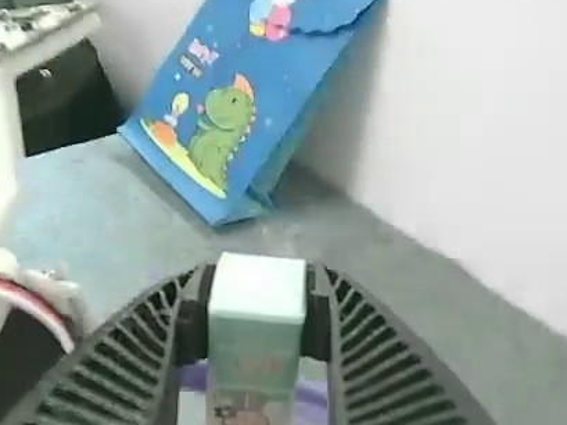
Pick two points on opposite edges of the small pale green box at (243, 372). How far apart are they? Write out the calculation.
True span ≈ 1.8 cm
Opposite edges: (207, 371), (297, 375)
Span in the image = √((297 − 207)² + (375 − 371)²) = 90 px
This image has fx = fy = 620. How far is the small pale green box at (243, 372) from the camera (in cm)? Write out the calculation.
Distance from the camera = focal length × true span / span in the image = 620 × 1.8 / 90 = 12.4 cm
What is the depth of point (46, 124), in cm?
78.5
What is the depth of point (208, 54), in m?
0.649
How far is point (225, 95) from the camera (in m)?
0.622
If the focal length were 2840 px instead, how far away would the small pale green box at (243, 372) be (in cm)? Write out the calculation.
Distance from the camera = focal length × true span / span in the image = 2840 × 1.8 / 90 = 56.8 cm
